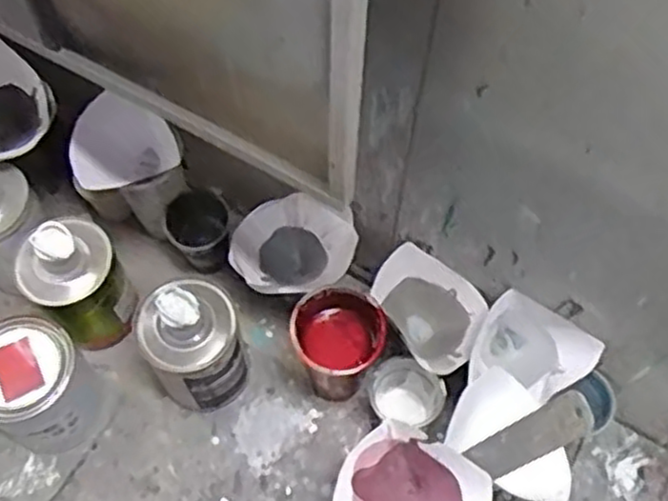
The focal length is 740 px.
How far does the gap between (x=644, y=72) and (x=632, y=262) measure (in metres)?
0.18

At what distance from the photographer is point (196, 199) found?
81.5 cm

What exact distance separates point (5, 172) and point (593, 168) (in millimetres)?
585

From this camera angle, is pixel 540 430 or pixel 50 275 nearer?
pixel 540 430

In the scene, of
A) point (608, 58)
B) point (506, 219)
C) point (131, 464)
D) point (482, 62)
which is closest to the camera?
point (608, 58)

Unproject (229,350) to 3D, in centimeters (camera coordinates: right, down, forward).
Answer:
(-10.0, 9.5, 70.6)

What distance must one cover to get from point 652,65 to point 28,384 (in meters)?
0.61

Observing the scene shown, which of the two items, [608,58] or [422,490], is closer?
[608,58]

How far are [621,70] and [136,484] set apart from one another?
2.023 feet

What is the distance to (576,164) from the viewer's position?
529 millimetres

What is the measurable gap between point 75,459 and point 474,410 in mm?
419

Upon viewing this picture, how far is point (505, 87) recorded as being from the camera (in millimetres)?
510

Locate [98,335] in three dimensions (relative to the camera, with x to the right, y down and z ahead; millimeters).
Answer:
(-258, 93, 810)

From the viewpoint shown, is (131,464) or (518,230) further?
(131,464)

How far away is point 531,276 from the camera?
67.9 cm

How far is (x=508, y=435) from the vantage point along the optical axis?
0.58 metres

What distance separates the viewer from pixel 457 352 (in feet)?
2.40

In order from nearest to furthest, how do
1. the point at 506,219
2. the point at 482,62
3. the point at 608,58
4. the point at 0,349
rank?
the point at 608,58, the point at 482,62, the point at 506,219, the point at 0,349

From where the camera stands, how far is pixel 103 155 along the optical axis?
0.79m

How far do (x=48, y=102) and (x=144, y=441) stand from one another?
37.4 cm

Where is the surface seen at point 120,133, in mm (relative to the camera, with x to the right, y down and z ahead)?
(-226, -124, 784)

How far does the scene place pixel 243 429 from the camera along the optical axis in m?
0.80

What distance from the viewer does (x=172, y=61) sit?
532 millimetres
